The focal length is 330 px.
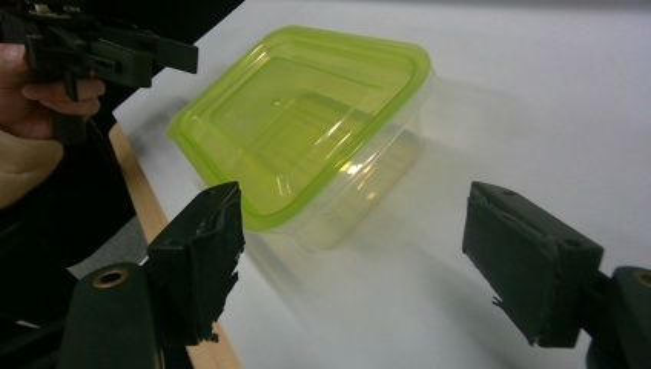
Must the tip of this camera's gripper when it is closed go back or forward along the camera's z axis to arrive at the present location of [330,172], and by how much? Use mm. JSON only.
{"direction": "forward", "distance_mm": 25}

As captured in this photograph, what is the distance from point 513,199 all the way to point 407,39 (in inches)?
7.94

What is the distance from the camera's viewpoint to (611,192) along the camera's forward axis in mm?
129

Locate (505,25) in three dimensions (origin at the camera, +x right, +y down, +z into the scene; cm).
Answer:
(11.5, -10.1, 21.1)

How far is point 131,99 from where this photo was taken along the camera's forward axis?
45.8cm

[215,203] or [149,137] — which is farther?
[149,137]

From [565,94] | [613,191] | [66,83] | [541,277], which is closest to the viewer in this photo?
[541,277]

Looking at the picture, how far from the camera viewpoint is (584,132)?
0.15 metres

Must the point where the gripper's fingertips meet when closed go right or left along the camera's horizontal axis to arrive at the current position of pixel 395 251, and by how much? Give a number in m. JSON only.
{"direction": "right", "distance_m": 0.024}

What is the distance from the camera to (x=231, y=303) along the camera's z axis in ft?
0.60

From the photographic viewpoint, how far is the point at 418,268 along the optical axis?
0.481 ft

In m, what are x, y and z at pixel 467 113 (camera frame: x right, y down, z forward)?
(0.080, -0.040, 0.186)

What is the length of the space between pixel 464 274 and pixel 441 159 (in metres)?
0.06

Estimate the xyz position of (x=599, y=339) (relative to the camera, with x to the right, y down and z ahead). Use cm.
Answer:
(5.2, 2.9, 6.3)

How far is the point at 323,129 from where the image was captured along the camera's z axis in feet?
0.75

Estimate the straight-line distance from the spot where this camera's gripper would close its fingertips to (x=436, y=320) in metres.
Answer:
0.06

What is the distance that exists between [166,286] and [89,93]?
0.27 metres

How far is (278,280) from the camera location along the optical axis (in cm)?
17.9

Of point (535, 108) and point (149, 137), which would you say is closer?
point (535, 108)

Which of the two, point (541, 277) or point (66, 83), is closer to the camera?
point (541, 277)

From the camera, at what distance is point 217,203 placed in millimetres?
83

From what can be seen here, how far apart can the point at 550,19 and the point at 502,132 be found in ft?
0.29

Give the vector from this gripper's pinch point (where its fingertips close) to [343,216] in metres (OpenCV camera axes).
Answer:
(0.001, 0.011, 0.072)

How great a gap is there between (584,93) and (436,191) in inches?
3.32

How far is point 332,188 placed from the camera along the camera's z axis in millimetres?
139

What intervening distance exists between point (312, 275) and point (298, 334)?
29mm

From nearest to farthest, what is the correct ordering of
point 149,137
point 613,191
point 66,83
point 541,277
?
1. point 541,277
2. point 613,191
3. point 66,83
4. point 149,137
